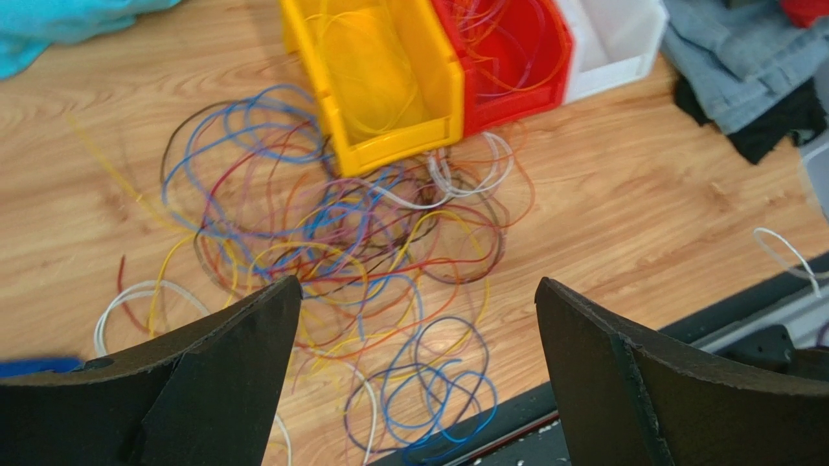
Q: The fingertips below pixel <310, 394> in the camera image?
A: No.
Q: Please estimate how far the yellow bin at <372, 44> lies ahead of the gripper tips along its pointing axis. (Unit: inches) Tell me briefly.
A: 13.5 inches forward.
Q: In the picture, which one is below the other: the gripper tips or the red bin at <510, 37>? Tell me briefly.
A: The gripper tips appear below the red bin at <510, 37> in the picture.
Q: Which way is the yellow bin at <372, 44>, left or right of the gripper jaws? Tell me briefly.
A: Should be left.
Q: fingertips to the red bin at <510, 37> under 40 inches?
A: yes
